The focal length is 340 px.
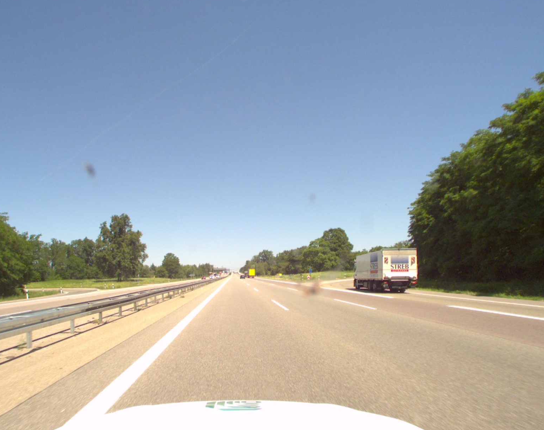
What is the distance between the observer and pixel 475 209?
32.9 metres

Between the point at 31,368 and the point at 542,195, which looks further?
the point at 542,195

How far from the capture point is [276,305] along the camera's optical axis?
1669 centimetres

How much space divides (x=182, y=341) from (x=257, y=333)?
6.85 ft

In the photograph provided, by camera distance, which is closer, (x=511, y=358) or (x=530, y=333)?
(x=511, y=358)

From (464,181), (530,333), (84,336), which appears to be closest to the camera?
(84,336)

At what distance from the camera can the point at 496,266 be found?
1274 inches

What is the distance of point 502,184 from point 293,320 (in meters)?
28.9

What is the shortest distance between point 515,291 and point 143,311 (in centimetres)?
2405

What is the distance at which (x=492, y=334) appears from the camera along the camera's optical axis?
28.9 ft

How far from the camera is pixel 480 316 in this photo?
1259 centimetres

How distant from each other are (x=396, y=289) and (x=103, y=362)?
26.9 metres

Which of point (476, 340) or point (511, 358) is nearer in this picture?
point (511, 358)

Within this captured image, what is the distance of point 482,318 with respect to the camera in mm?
12132

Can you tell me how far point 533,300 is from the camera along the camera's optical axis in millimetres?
20238

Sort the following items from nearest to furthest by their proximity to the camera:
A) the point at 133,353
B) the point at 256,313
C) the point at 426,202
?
the point at 133,353
the point at 256,313
the point at 426,202

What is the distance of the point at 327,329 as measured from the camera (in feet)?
30.5

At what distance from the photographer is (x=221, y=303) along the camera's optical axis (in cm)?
1768

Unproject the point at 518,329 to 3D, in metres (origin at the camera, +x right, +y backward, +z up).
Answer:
(6.47, -9.71, -3.08)

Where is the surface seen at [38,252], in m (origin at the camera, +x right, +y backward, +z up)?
(-45.42, -60.64, -6.91)

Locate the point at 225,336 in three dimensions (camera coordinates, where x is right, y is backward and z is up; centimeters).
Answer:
(-122, -821, -301)

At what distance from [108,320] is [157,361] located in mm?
6843

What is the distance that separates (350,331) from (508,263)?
28.4 meters
